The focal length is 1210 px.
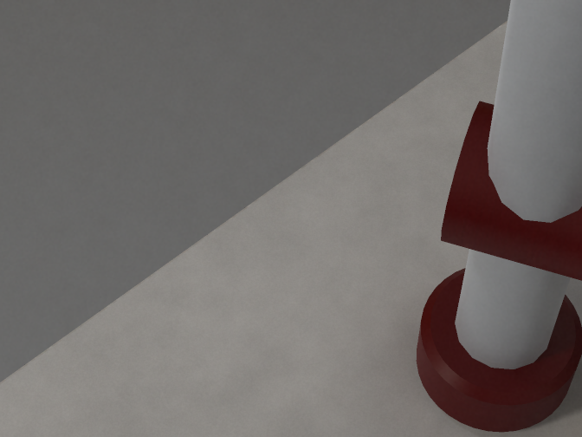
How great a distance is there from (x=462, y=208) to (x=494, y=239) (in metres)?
0.017

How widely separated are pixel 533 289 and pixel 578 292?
125 millimetres

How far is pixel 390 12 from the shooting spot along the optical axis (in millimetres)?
1982

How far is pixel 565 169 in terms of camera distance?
383 mm

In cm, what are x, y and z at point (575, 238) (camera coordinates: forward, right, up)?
(41.8, 9.9, -0.7)

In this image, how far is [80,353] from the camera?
56.3 cm

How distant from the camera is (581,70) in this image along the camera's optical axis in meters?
0.332

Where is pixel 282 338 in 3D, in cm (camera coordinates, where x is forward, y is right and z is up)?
(56.6, -0.4, -5.6)

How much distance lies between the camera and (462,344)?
522 millimetres

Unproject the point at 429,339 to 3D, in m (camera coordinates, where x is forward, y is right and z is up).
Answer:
(0.526, 0.060, -0.053)

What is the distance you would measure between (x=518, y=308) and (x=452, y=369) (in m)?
0.055

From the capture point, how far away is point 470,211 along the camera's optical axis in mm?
426

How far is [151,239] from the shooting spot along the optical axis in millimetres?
1736

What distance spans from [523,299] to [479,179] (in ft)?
0.226

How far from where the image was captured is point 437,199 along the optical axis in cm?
60.9

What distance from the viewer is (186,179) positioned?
1.796 m
